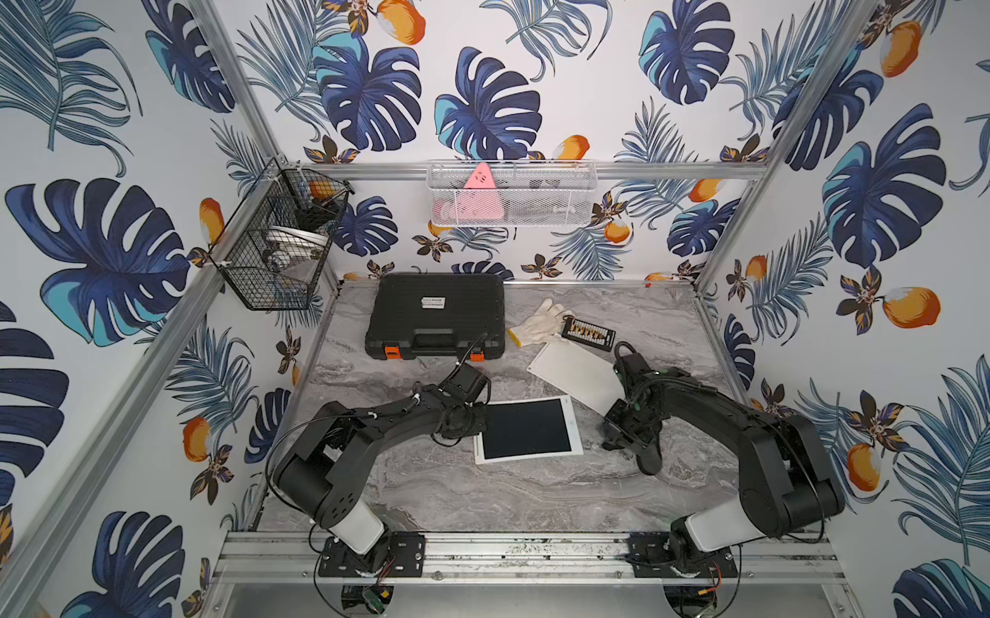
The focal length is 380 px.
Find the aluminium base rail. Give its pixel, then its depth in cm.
(284, 555), 77.1 cm
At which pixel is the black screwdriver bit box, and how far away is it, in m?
(601, 338), 1.088 m
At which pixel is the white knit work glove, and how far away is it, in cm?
(546, 321), 114.0 cm
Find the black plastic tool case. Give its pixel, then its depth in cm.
(420, 316), 107.7 cm
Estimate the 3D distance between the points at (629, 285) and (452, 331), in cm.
62.7
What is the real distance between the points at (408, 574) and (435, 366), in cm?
48.1
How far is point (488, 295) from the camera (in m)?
1.123
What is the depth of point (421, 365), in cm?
105.0
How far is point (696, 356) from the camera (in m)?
1.068
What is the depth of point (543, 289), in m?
1.248
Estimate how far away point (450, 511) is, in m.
0.816
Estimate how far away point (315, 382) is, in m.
1.019
